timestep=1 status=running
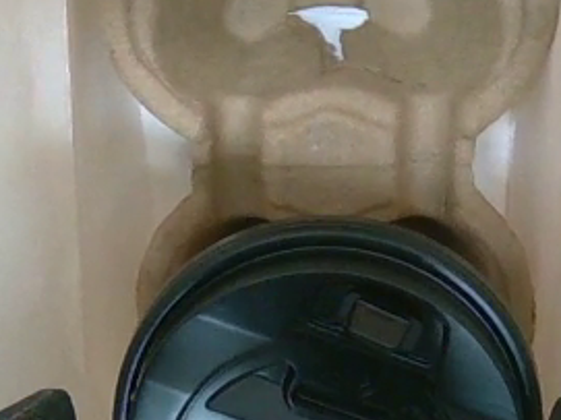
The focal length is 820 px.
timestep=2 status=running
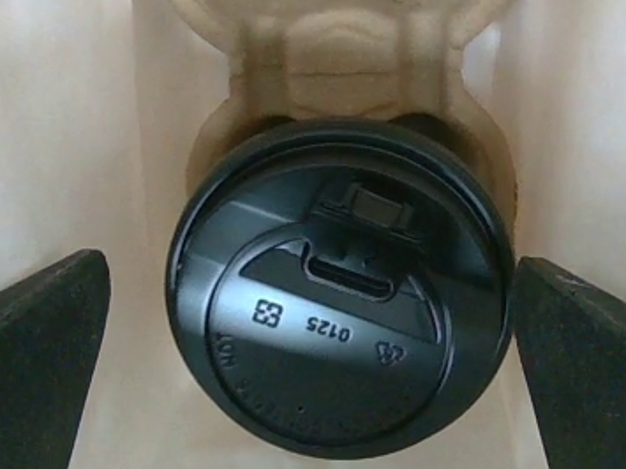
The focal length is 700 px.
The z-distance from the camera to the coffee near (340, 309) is 12.8 cm.
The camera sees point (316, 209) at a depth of 12.2 cm.
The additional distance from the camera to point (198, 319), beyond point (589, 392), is 2.1 cm.
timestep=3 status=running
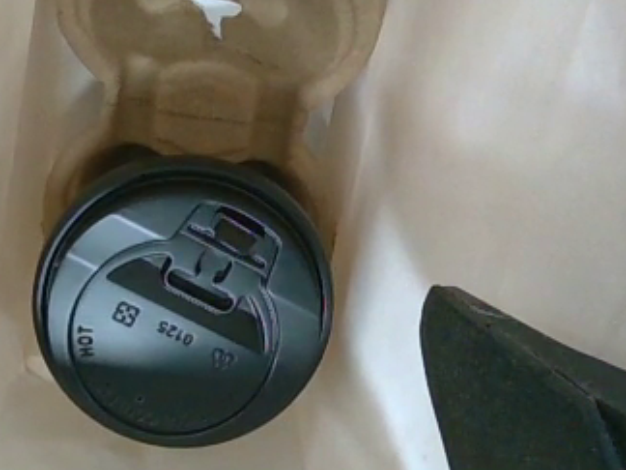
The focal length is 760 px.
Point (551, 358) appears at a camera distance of 10.7 cm.
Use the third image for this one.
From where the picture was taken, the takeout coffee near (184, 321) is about 21.3 cm away.
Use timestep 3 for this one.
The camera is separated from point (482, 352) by 12.2 cm.
